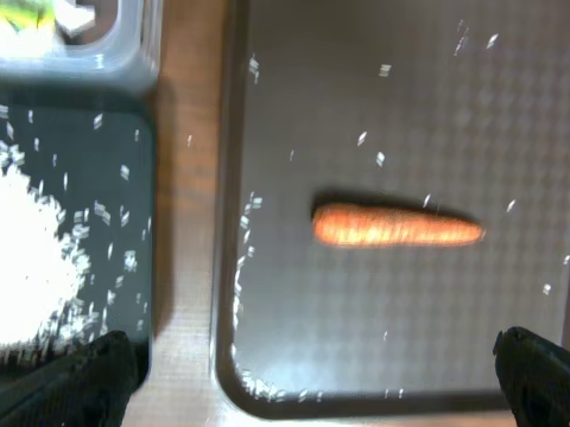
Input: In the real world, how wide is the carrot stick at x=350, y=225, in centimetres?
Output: 2.6 centimetres.
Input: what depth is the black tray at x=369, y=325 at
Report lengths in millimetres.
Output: 291 millimetres.
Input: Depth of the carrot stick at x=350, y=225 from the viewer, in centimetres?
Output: 26.6 centimetres.
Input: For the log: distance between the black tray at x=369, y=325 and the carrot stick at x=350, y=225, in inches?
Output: 3.2 inches.
